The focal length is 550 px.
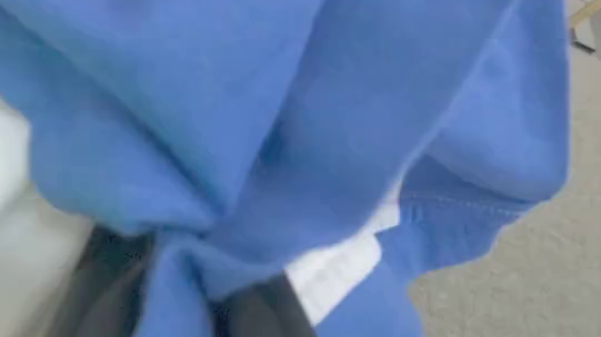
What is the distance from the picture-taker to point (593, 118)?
34.2 centimetres

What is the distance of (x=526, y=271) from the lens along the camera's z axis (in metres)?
0.26

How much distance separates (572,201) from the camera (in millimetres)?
295

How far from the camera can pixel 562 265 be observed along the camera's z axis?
26.9 cm

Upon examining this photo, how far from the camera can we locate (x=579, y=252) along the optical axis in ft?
0.92
